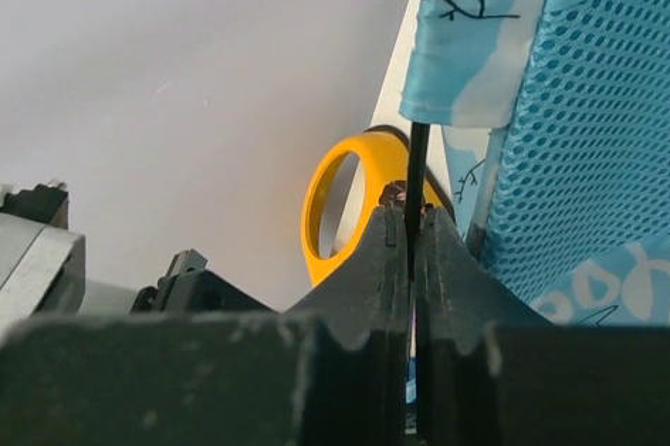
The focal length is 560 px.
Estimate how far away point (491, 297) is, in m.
0.085
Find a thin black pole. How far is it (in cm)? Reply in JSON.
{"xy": [420, 131], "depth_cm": 11.9}
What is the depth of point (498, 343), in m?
0.034
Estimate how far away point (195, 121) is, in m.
0.643
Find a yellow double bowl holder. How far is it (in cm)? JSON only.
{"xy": [382, 154], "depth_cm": 60.8}
